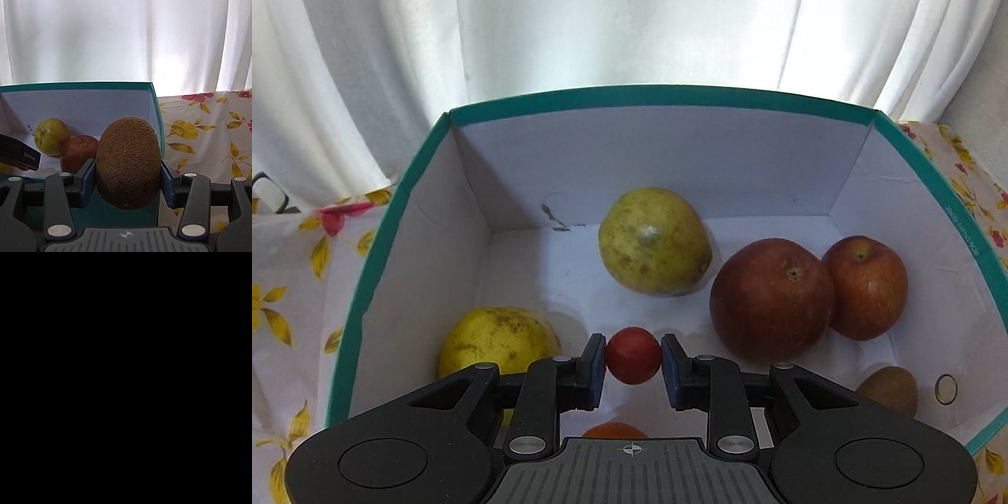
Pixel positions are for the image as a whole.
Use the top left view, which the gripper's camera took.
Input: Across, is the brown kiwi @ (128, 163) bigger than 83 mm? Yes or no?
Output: No
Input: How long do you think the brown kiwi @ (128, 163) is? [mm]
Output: 49 mm
